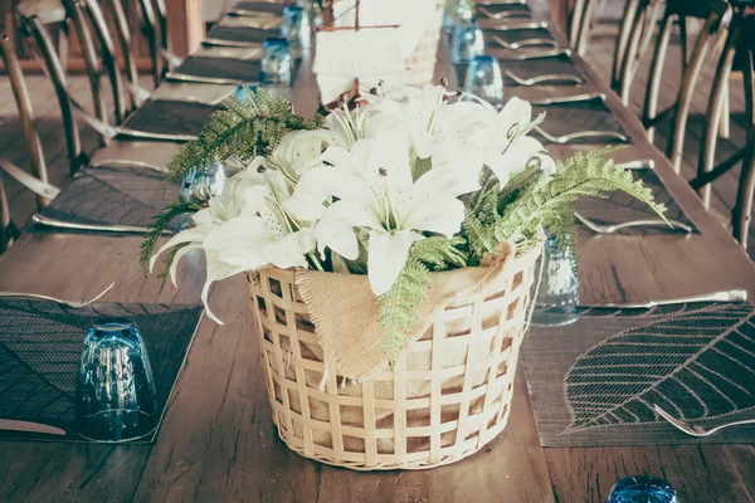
<question>I need to know which is larger in reality, the floral arrangement located at (376, 191) or the blue glass object located at (115, 384).</question>
<answer>Looks like the floral arrangement.</answer>
<question>Measure the width of the blue glass object located at (115, 384) from the image. Answer in m.</question>
<answer>Probably around 0.07 m.</answer>
<question>How far is the floral arrangement located at (376, 191) from where the picture was taken? Answer in m.</question>
<answer>It's roughly 1.13 m from the lens.</answer>
